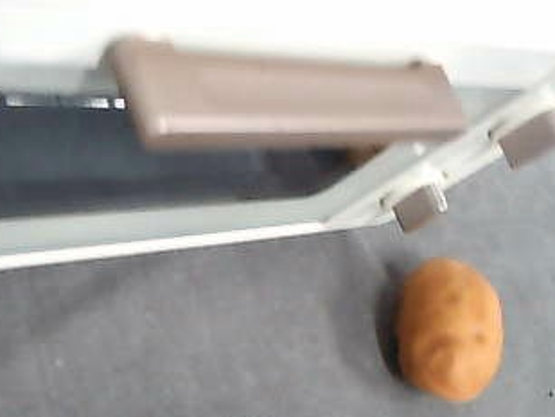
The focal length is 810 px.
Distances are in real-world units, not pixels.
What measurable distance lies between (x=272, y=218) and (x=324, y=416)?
4.60 inches

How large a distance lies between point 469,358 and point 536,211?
24.9 cm

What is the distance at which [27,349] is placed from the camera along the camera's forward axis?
0.357 m

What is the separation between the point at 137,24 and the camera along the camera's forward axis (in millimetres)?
205

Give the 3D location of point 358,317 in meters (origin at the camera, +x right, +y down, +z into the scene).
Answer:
(0.049, 0.066, 0.494)

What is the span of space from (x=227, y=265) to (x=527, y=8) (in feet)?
0.676

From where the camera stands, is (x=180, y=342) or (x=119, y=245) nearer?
(x=119, y=245)

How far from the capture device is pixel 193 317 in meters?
0.419

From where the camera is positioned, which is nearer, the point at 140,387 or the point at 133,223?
the point at 133,223

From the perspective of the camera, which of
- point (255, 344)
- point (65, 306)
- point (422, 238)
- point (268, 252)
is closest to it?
point (65, 306)

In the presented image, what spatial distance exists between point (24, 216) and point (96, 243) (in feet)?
0.194

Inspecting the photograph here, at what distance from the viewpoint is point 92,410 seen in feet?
1.186

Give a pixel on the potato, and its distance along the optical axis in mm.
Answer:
(451, 326), 465 mm

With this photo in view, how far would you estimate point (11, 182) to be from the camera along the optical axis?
27.3 centimetres

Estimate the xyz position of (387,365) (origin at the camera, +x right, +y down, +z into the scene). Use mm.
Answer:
(67, 95, 491)

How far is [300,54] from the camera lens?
24.7 centimetres

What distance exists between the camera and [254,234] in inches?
16.89

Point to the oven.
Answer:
(108,160)

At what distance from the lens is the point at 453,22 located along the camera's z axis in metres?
0.282
